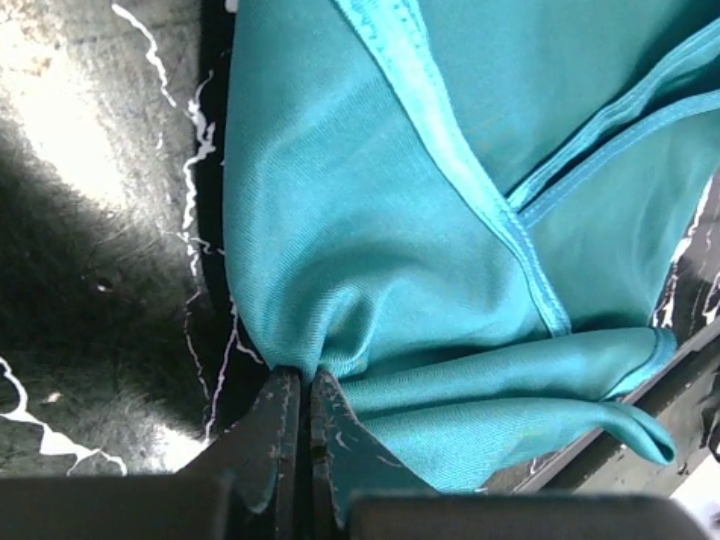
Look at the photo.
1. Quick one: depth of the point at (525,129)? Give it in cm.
17.4 centimetres
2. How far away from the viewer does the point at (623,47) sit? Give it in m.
0.190 metres
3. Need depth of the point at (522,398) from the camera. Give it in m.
0.193 metres
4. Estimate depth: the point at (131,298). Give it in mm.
119 millimetres
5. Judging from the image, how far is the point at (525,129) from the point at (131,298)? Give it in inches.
4.6 inches
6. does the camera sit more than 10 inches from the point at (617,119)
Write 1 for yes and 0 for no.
0
